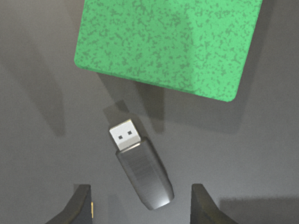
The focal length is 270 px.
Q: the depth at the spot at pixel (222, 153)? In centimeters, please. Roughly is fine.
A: Somewhere near 15 cm.
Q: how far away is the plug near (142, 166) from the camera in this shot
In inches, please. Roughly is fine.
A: 5 in from the camera.
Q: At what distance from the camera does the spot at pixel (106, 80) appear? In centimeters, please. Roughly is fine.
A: Somewhere near 14 cm.
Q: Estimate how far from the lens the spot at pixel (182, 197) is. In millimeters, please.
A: Roughly 152 mm from the viewpoint.
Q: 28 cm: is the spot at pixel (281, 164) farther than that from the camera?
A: nope
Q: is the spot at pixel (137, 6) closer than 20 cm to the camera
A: yep
